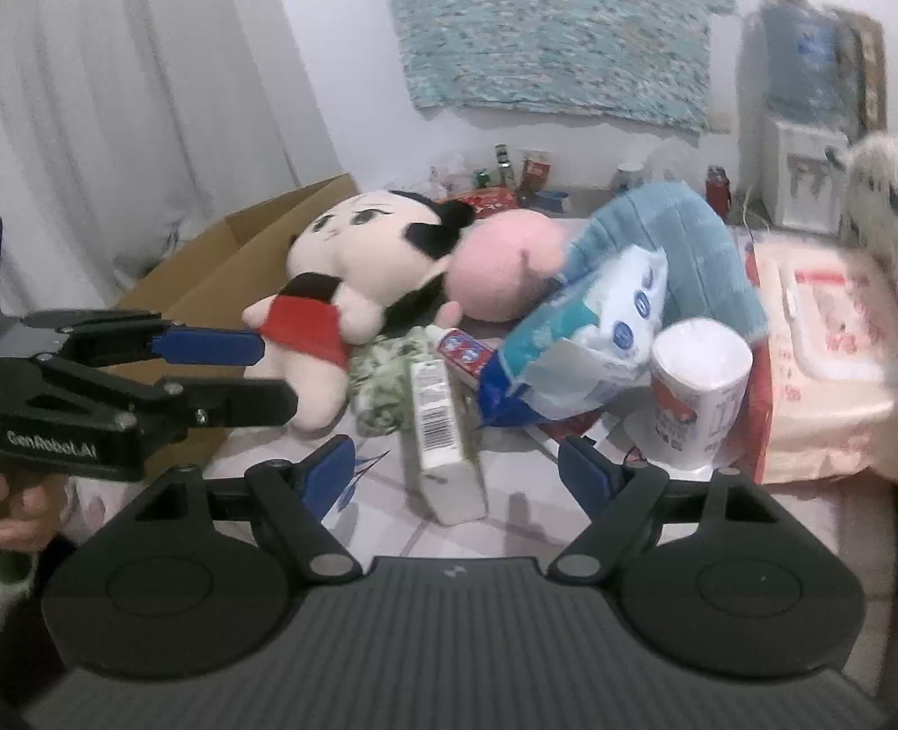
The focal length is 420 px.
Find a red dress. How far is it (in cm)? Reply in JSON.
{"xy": [305, 329], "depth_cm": 28.1}
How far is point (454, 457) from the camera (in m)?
0.18
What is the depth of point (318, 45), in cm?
121.5
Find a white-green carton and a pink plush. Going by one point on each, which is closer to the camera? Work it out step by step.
White-green carton: pixel (443, 438), depth ≈ 19.4 cm
Pink plush: pixel (505, 269), depth ≈ 28.7 cm
Compare the depths: 19.4 < 28.7
Closer to the camera: white-green carton
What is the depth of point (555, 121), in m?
1.34
